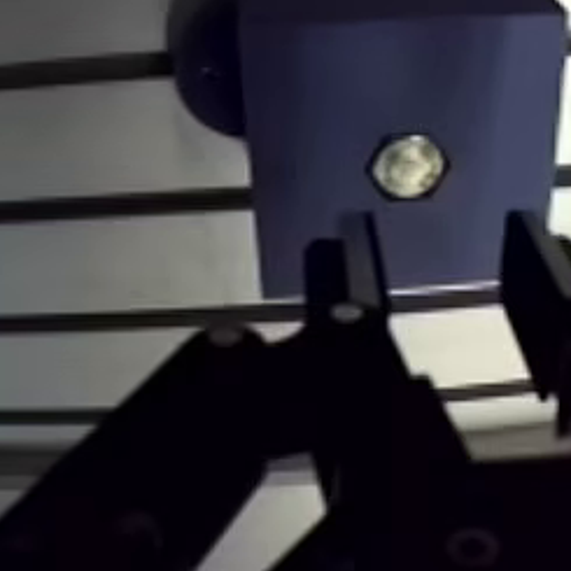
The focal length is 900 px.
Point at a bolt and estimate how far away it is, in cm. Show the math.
Location: (406, 161)
Opposite edges: (383, 192), (432, 142)
Span in the image = sqrt((432 - 383)^2 + (192 - 142)^2) = 70 px
True span ≈ 1.6 cm
Distance from the camera = focal length * true span / span in the image = 900 * 1.6 / 70 = 20.6 cm
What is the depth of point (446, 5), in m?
0.199
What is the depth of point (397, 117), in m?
0.204
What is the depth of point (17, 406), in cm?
34.2
